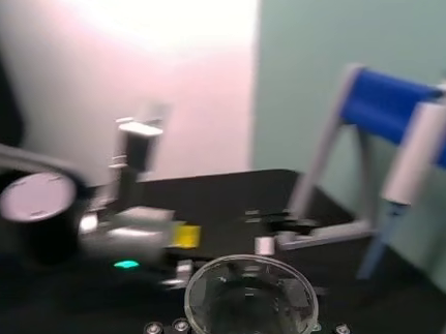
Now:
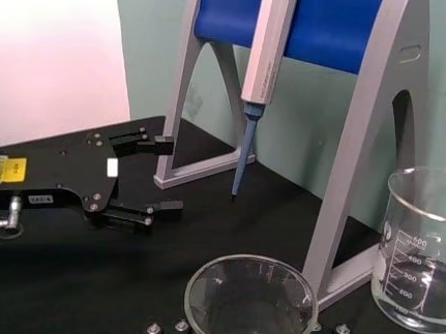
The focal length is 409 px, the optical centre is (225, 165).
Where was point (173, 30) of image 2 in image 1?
[308, 94]
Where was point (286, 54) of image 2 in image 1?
[439, 163]
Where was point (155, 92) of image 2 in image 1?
[280, 144]
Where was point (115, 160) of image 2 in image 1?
[270, 239]
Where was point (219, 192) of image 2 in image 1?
[342, 263]
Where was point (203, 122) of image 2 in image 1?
[326, 184]
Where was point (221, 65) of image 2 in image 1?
[359, 144]
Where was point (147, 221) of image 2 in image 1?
hidden
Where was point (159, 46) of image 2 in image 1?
[292, 104]
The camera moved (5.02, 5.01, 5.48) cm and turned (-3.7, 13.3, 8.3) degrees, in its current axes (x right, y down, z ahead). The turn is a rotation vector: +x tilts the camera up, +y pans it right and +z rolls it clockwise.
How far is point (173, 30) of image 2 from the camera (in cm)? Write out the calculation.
Match in image 1: (308, 94)
Lens distortion: small
With the camera's turn undone = (308, 94) rotated by (3.7, -13.3, -8.3) degrees = (200, 63)
Shift in y = 63 - 30 = 33 px
Pixels from centre = 63 - 165 = -102 px
Depth = (focal length × move down - pixels from centre × move ahead) / shift = (409 × 5.01 - (-102) × 5.48) / 33 = (2049.09 - (-558.96)) / 33 = 2608.05 / 33 = 79.0 cm
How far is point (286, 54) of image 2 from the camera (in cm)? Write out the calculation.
Match in image 1: (439, 163)
Lens distortion: small
With the camera's turn undone = (439, 163) rotated by (3.7, -13.3, -8.3) degrees = (326, 116)
Shift in y = 116 - 54 = 62 px
Pixels from centre = 116 - 165 = -49 px
Depth = (focal length × move down - pixels from centre × move ahead) / shift = (409 × 5.01 - (-49) × 5.48) / 62 = (2049.09 - (-268.52)) / 62 = 2317.61 / 62 = 37.4 cm
